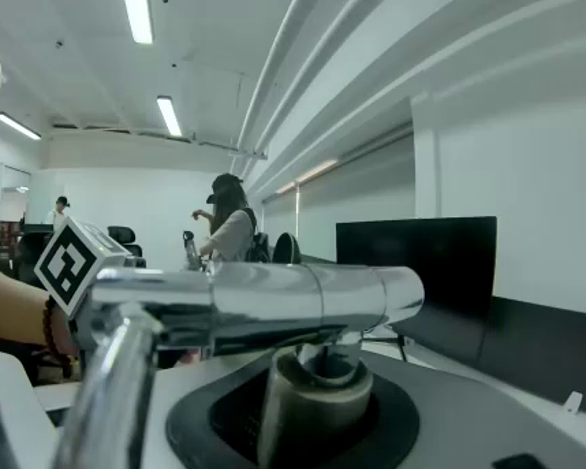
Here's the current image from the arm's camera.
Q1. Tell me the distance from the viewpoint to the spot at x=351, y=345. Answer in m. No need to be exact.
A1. Depth: 0.07 m.

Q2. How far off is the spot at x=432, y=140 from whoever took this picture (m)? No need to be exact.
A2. About 0.67 m.

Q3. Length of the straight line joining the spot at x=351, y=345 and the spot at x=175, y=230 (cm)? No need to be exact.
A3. roughly 421 cm

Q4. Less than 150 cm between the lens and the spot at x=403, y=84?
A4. yes

